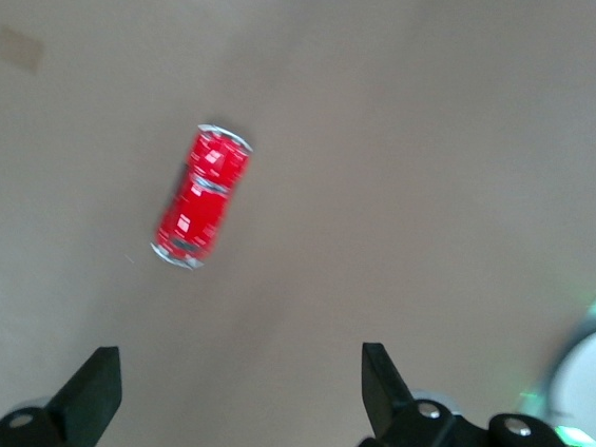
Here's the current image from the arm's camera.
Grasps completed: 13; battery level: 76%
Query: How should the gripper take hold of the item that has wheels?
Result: Gently, by its two long sides
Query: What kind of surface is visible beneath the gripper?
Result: It is a plain, smooth, greyish-beige surface.
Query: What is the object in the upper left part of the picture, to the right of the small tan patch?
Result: A red toy car
Query: Can you estimate how wide the toy at [200, 197] actually is?
Result: ~4.3cm
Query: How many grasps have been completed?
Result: A total of 13 grasps have been completed.
